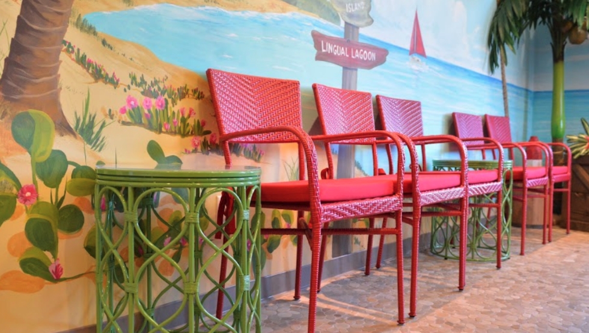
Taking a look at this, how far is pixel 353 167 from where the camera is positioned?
2490 millimetres

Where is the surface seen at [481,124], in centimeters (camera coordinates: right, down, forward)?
(143, -32, 358)

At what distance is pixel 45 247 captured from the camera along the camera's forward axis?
1379 millimetres

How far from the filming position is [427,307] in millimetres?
1943

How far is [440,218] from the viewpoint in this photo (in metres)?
3.11

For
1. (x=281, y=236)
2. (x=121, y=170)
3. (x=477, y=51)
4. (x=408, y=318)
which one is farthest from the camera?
(x=477, y=51)

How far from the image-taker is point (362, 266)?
2.57m

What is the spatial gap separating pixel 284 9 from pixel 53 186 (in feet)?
4.03

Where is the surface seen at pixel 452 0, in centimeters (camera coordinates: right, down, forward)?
(115, -121, 341)

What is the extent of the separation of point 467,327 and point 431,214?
0.60m

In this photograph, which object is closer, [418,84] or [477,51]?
[418,84]

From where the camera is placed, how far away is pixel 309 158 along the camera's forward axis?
1365 millimetres

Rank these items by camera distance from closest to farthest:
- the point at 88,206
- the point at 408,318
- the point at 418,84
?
the point at 88,206 → the point at 408,318 → the point at 418,84

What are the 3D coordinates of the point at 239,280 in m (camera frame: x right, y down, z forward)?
(-0.15, 0.31, 1.28)

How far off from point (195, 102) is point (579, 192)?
11.6 ft

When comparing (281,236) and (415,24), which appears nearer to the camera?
(281,236)

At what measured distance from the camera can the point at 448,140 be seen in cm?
209

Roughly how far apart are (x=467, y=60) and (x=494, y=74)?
1.90 ft

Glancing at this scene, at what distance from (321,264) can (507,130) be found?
259 cm

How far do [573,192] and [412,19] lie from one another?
2.20 metres

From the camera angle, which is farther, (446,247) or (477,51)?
(477,51)

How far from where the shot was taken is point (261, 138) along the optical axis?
1.85 meters

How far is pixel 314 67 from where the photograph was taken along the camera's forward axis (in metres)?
2.28
